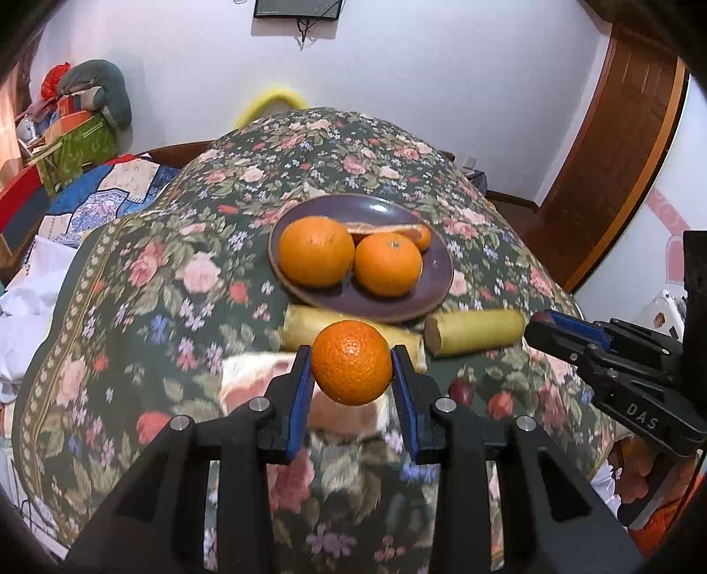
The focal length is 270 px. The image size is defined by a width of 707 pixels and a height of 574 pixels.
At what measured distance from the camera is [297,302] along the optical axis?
0.23 meters

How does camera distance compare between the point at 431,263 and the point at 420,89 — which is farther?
the point at 420,89

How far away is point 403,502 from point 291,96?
151.2cm

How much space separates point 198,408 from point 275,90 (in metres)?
1.45

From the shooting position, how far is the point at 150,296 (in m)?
0.18

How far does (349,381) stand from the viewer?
10.0 centimetres

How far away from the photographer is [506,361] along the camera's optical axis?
0.744 feet

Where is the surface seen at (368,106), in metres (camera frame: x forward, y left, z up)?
(1.247, -0.077, 0.971)

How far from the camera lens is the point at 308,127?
0.51 m

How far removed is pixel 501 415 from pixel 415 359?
0.315 feet

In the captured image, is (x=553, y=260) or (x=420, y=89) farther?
(x=553, y=260)

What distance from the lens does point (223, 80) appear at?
958 millimetres

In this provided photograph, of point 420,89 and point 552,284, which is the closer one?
point 552,284

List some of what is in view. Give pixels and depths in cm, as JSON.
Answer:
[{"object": "mandarin", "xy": [351, 363], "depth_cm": 10.1}]

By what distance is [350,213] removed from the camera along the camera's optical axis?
32.9 centimetres

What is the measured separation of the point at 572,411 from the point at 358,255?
0.30m

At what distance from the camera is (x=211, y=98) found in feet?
3.33

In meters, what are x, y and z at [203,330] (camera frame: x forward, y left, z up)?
(0.191, 0.120, -0.036)
